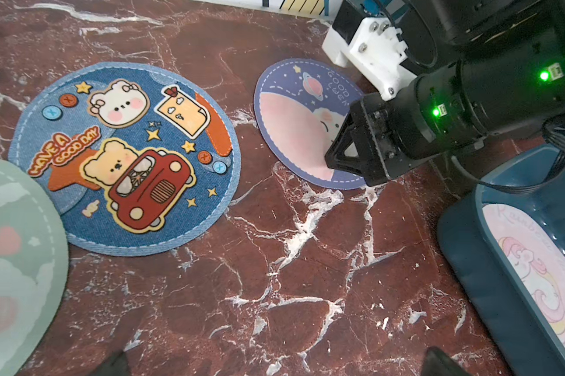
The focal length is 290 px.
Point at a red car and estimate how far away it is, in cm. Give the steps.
Position in the image: (146, 192)
Opposite edges: (122, 224), (180, 154)
Apparent size = sqrt((180 - 122)^2 + (224 - 154)^2) = 91 px
Real size: about 7.5 cm
Depth = focal length * real size / apparent size = 290 * 7.5 / 91 = 23.9 cm
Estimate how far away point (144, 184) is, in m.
0.25
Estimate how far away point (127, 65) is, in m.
0.29
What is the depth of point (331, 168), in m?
0.33
